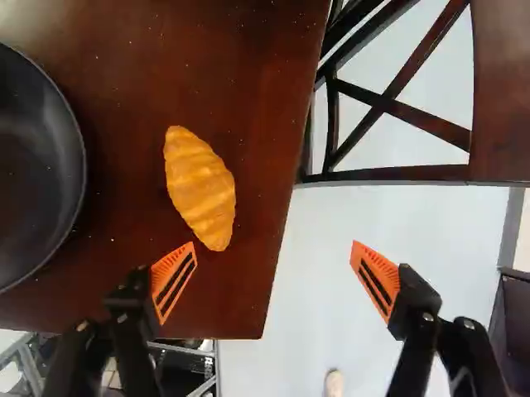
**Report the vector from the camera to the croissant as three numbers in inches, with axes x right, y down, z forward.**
-2.8, -0.7, 7.8

